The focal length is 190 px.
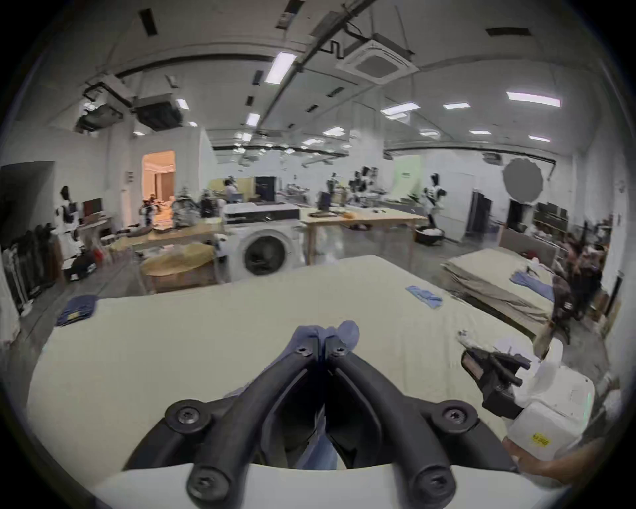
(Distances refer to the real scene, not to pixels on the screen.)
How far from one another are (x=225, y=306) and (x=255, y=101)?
919.6 centimetres

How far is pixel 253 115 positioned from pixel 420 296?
284.88 inches

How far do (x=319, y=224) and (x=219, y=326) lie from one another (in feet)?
3.835

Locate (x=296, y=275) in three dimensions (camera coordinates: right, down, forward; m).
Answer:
(-0.116, 0.109, 0.985)

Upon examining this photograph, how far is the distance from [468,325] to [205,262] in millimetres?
1798

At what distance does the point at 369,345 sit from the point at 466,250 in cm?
445.2

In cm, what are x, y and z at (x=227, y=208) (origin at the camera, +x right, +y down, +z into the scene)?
(-74.3, -38.0, 141.0)

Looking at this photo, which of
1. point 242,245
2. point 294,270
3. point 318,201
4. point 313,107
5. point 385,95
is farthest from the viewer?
point 313,107

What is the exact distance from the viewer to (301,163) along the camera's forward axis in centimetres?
800.0

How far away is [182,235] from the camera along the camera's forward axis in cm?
111.3

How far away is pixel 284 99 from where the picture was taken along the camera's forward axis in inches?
256.60

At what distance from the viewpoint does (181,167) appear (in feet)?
14.356

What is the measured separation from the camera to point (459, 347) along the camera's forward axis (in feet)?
1.609

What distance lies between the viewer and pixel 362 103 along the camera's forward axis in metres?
5.388

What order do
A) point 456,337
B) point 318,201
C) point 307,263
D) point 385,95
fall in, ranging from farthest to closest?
point 385,95, point 318,201, point 307,263, point 456,337

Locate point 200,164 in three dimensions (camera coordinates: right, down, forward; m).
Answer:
(-3.725, -2.863, 4.767)

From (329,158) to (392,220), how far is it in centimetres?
740.3

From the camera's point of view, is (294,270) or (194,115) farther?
(194,115)

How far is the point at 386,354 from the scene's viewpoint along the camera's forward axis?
504 mm

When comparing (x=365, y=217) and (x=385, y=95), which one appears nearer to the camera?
(x=365, y=217)

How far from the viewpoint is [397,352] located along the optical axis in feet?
1.673

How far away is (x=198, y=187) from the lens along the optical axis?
16.056 feet

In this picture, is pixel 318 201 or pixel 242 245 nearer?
pixel 242 245
